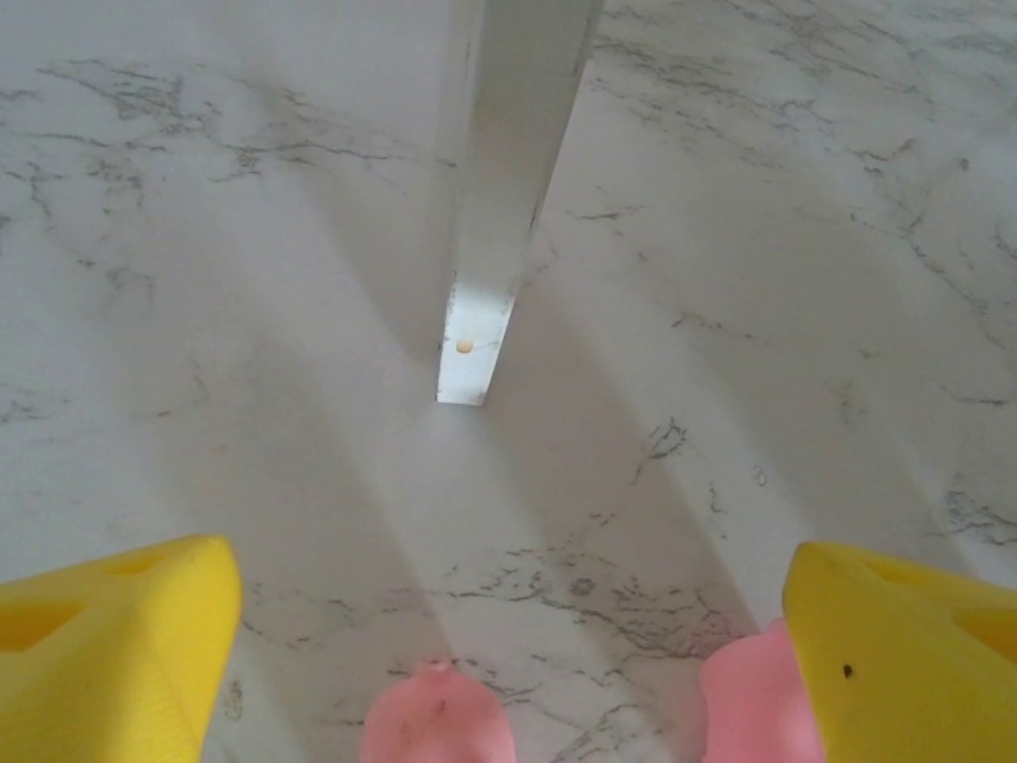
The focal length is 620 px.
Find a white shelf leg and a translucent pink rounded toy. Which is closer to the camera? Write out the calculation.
White shelf leg: at (534, 40), depth ≈ 6.5 cm
Translucent pink rounded toy: at (439, 716), depth ≈ 11.0 cm
Depths: 6.5 < 11.0
Answer: white shelf leg
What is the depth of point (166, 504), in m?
0.139
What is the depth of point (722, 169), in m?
0.204
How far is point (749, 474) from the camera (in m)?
0.165
